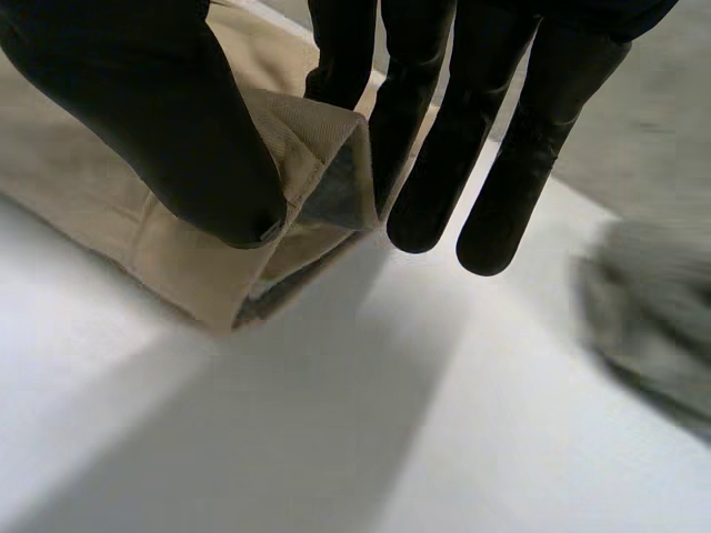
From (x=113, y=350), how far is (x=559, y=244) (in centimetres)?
34.5

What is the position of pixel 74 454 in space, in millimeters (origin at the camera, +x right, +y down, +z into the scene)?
(-72, 50, 112)

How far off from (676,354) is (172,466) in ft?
0.790

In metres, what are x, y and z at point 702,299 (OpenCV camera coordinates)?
(0.175, 0.018, 0.216)

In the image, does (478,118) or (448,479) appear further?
(448,479)

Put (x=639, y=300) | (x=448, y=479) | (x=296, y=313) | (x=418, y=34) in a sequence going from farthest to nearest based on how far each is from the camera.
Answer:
(x=639, y=300) > (x=296, y=313) > (x=448, y=479) > (x=418, y=34)

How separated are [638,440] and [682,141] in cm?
46.8

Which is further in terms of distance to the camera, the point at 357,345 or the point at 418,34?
the point at 357,345

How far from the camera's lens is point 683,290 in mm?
223

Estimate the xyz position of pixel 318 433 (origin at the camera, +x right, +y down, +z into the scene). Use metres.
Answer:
(-0.011, 0.057, 0.145)

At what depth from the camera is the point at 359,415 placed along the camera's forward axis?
0.157 m

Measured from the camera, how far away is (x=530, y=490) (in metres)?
0.164

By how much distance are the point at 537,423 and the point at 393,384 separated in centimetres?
7.1

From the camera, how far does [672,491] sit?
19.5 centimetres

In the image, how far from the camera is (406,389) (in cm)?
17.6

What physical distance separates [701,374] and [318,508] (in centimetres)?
20.9

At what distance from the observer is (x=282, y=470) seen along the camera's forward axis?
0.131 metres

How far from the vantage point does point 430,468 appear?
154 mm

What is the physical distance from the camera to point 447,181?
120 millimetres

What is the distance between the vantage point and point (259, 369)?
0.506ft

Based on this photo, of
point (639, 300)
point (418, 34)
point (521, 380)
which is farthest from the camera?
point (639, 300)

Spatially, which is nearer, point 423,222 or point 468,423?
point 423,222

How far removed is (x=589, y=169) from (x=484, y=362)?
481mm
